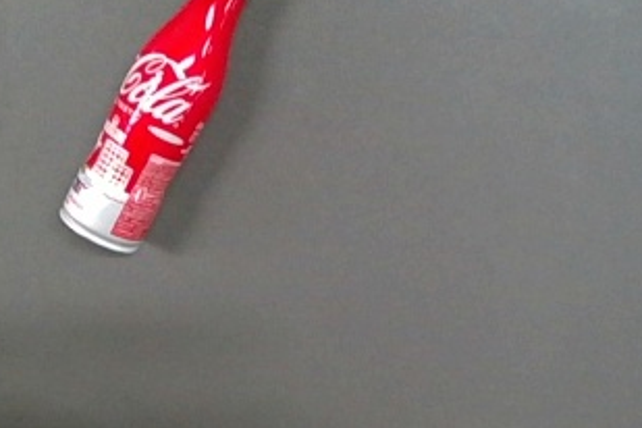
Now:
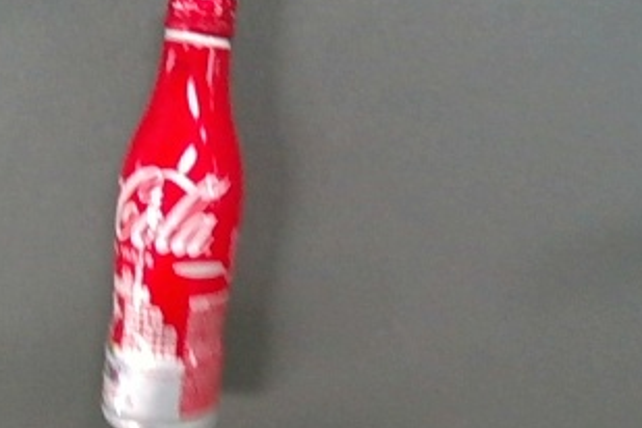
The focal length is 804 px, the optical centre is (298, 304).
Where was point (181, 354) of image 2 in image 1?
[130, 189]
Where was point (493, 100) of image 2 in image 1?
[411, 111]
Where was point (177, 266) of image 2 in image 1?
[151, 127]
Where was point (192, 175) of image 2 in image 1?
[187, 71]
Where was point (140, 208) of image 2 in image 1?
[143, 78]
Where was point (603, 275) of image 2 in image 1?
[443, 265]
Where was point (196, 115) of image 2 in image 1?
[206, 32]
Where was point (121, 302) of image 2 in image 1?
[104, 137]
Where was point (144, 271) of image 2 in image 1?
[128, 121]
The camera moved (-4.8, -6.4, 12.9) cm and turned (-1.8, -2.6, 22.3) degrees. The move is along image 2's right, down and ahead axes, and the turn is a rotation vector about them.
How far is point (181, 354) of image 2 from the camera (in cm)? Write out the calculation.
Same point in image 1: (130, 189)
Lens distortion: small
Without the rotation = (130, 189) rotated by (1.8, 2.6, -22.3) degrees = (131, 230)
Shift in y = 230 - 354 = -124 px
Pixels from centre = 230 - 304 = -74 px
Depth = (focal length * move down - pixels from centre * move ahead) / shift = (804 * (-6.4) - (-74) * 12.9) / (-124) = (-5145.6 - (-954.6)) / (-124) = -4191 / (-124) = 33.8 cm
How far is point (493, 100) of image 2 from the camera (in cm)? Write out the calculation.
Same point in image 1: (411, 111)
Lens distortion: small
Without the rotation = (411, 111) rotated by (1.8, 2.6, -22.3) degrees = (361, 48)
Shift in x = 361 - 493 = -132 px
Pixels from centre = 361 - 298 = 63 px
Depth = (focal length * move right - pixels from centre * move ahead) / shift = (804 * (-4.8) - 63 * 12.9) / (-132) = (-3859.2 - 812.7) / (-132) = -4671.9 / (-132) = 35.4 cm
